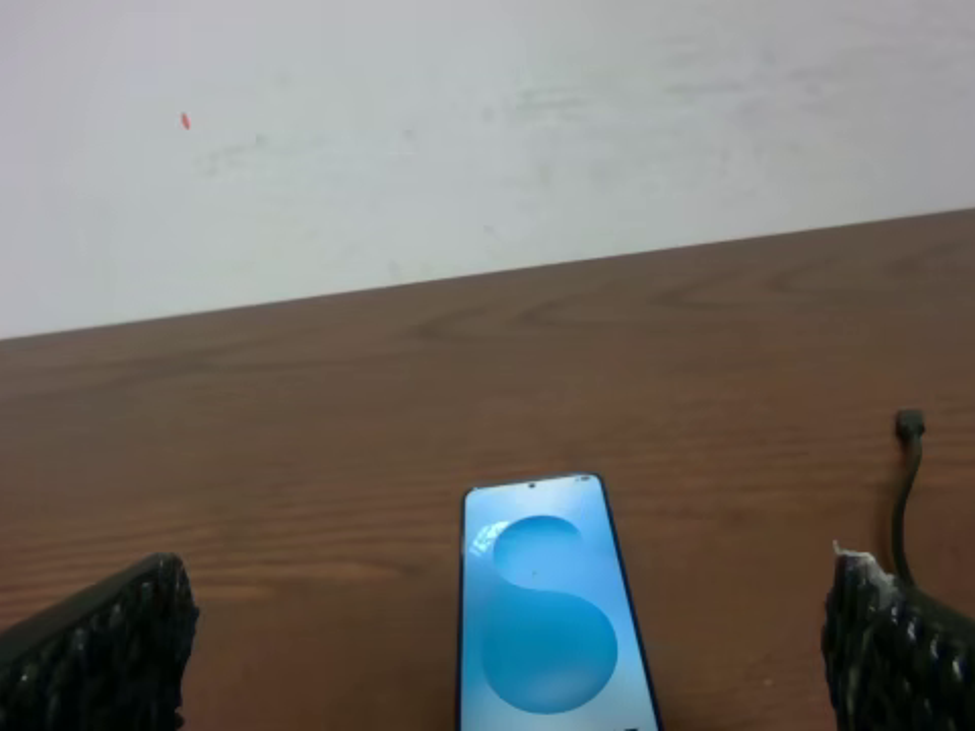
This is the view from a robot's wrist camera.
end effector to the phone located at (553, 677) axial: 10.6 centimeters.
the phone located at (553, 677) lateral displacement: 1.3 centimeters right.
